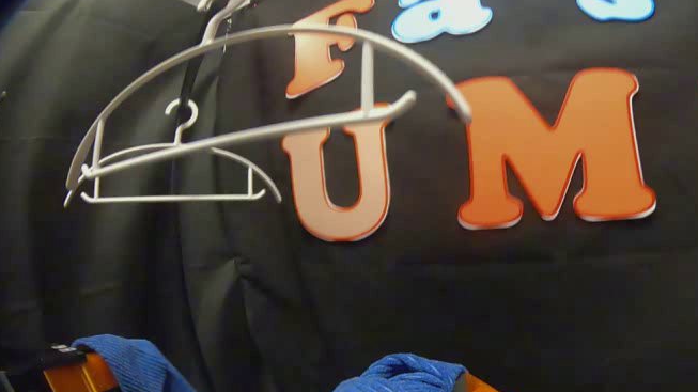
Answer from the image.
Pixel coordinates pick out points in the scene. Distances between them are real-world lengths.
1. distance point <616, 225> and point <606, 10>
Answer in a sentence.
The distance from point <616, 225> to point <606, 10> is 535 mm.
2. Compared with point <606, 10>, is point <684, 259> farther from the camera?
no
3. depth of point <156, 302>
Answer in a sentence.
Along the camera's viewing axis, point <156, 302> is 856 mm out.
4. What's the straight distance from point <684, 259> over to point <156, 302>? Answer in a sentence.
The distance from point <684, 259> to point <156, 302> is 1282 mm.
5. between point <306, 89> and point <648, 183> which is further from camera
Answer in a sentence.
Of the two, point <306, 89> and point <648, 183>, the farther is point <306, 89>.
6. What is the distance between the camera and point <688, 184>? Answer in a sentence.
Point <688, 184> lies at roughly 389 mm from the camera.
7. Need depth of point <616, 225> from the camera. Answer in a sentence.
In camera coordinates, point <616, 225> has a depth of 473 mm.
